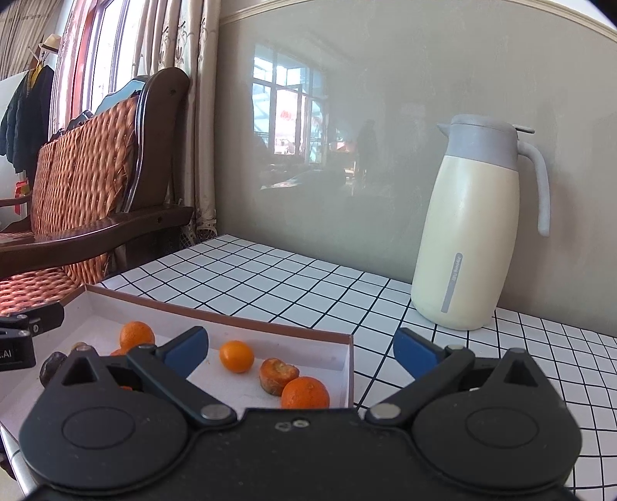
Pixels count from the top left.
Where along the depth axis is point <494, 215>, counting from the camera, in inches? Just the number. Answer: 10.9
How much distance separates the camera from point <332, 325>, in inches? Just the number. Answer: 13.7
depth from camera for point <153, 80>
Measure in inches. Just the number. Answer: 18.7
